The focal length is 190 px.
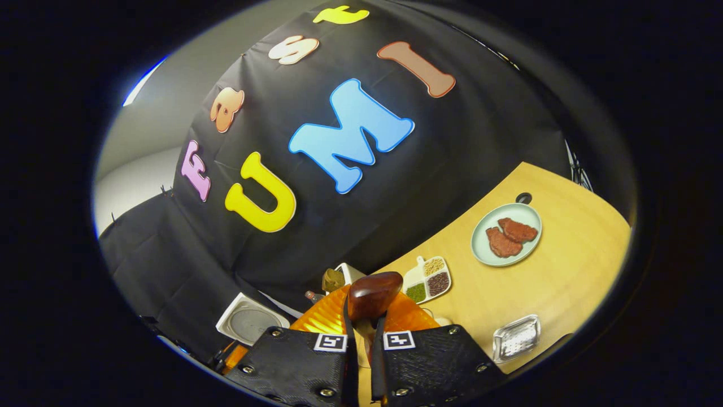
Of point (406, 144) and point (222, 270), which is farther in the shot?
point (222, 270)

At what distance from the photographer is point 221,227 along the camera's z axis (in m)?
0.69

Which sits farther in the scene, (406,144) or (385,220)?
(385,220)

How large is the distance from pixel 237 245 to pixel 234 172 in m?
0.39

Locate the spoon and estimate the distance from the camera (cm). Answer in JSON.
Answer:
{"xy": [373, 294], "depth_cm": 8.1}

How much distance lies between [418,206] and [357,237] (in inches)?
10.27

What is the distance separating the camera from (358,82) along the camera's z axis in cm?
46.7

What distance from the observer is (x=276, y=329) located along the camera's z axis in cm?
6.1

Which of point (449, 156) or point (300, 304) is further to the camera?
point (300, 304)

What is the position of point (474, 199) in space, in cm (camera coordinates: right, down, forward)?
(41.2, -3.0, 58.3)

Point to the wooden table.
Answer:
[565, 271]

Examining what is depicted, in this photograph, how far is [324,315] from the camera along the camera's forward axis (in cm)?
8.7

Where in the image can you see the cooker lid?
(248,325)

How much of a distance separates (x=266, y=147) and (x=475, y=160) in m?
0.76

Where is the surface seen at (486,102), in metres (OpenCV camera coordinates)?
(0.443, -0.427, 0.426)

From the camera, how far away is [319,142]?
0.56 meters

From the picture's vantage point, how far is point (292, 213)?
0.66 meters

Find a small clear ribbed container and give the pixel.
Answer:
[517,336]

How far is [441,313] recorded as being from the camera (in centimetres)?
34.6

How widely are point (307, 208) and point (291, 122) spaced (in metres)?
0.37

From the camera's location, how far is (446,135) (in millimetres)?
509
